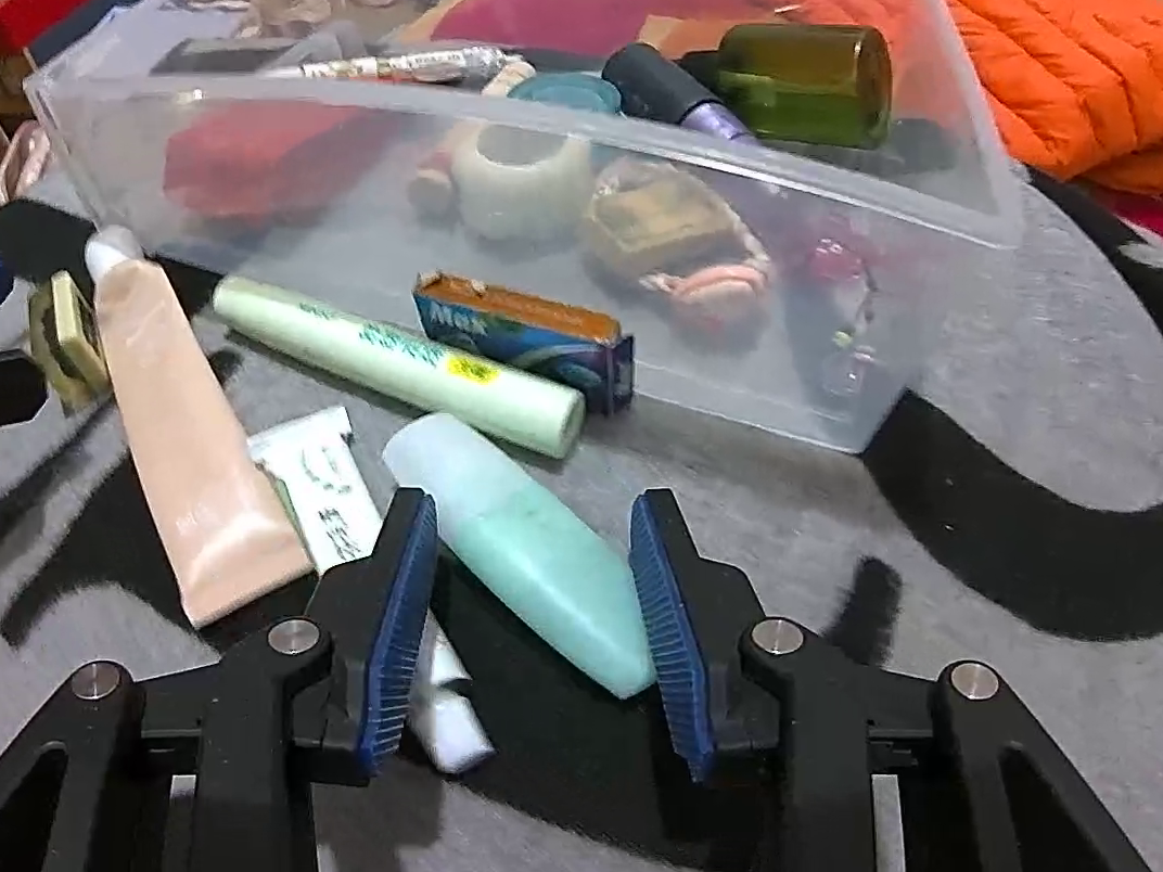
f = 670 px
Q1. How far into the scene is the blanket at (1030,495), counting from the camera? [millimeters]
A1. 128 millimeters

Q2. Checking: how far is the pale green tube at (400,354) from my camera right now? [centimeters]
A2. 15.2 centimeters

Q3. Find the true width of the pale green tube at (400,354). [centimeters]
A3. 1.6 centimeters

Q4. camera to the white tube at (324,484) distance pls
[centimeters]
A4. 13.4 centimeters

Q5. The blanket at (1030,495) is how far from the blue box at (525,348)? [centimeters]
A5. 13.1 centimeters

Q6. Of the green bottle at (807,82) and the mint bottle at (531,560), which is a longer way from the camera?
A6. the green bottle

